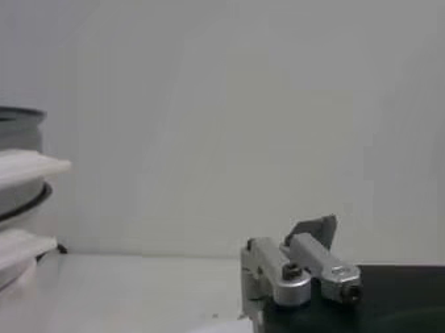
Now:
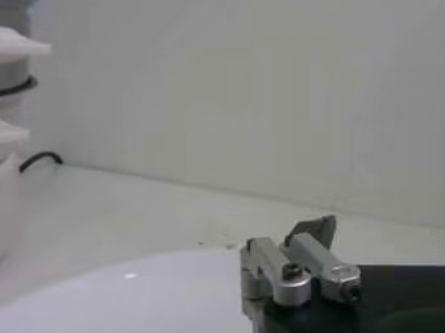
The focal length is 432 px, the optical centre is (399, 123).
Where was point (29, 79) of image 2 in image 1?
[44, 187]
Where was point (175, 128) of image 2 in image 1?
[175, 204]
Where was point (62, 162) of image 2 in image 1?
[67, 251]
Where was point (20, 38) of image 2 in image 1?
[42, 159]
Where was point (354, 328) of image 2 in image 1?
on the gripper
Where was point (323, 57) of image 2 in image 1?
[308, 120]
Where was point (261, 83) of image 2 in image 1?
[253, 151]
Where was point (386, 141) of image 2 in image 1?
[376, 190]
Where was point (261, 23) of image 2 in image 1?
[247, 96]
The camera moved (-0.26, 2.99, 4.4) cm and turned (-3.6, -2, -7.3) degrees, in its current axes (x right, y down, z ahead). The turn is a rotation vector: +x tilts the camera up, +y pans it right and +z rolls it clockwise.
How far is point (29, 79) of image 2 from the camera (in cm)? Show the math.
Same point in image 1: (44, 187)
Lens distortion: too large to triangulate
Depth by eye: about 35.8 cm
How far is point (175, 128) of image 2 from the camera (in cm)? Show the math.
Same point in image 1: (175, 204)
Lens distortion: small
With the camera's turn undone = (175, 204) rotated by (3.6, 2, 7.3) degrees = (189, 148)
Disparity in y = 148 - 128 = 20 px
Pixels from centre = 148 - 123 = 25 px
Depth = (focal length * move down - pixels from centre * move ahead) / disparity = (432 * 2.99 - 25 * 4.4) / 20 = (1291.68 - 110) / 20 = 1181.68 / 20 = 59.1 cm
